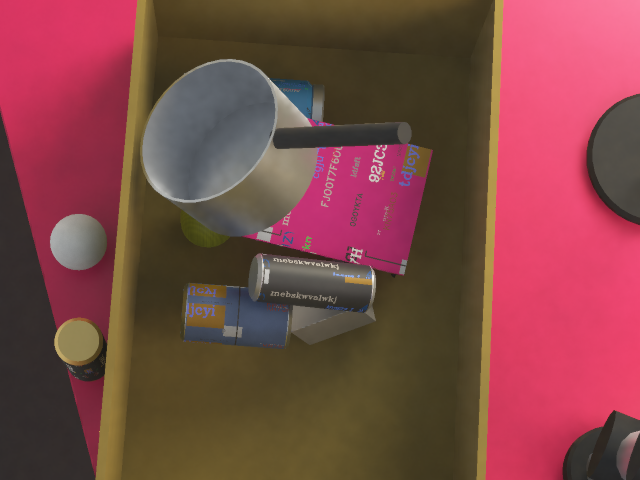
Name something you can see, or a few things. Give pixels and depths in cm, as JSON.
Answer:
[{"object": "can", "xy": [82, 348], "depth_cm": 188.5}]

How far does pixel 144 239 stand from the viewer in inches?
80.66

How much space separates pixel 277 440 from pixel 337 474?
8.0cm

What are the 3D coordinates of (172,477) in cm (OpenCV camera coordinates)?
(-17.0, 27.3, 198.9)

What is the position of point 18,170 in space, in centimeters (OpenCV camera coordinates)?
(-36.0, -8.3, 206.4)

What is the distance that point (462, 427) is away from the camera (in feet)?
6.368

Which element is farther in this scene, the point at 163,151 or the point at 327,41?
the point at 327,41

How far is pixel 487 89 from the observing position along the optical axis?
75.52 inches

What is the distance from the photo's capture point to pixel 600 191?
6.800 feet

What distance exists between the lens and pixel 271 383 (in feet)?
6.619

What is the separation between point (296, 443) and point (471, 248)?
0.995 ft

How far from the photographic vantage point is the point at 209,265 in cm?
204.5

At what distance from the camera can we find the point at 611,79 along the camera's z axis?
2120 millimetres

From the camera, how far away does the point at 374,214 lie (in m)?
1.965

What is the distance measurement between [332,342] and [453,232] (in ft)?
0.647

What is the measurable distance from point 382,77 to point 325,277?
32.8cm

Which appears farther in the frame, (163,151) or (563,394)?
(563,394)

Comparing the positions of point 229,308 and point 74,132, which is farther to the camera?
point 74,132
